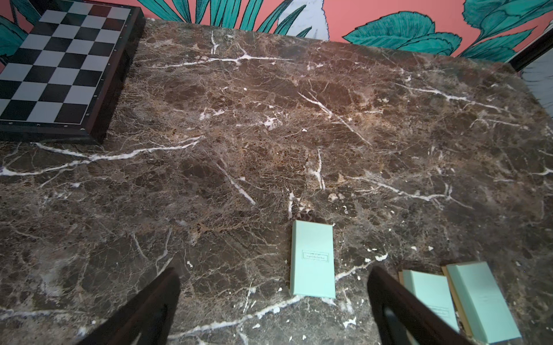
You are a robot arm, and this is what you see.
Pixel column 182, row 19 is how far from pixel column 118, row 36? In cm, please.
About 16.2 cm
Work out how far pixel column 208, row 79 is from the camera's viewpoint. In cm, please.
About 37.3 cm
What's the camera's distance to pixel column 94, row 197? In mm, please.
About 259 mm
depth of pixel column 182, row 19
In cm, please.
About 44.8 cm
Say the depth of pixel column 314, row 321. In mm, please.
About 237 mm
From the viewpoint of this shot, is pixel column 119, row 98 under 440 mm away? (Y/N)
Y
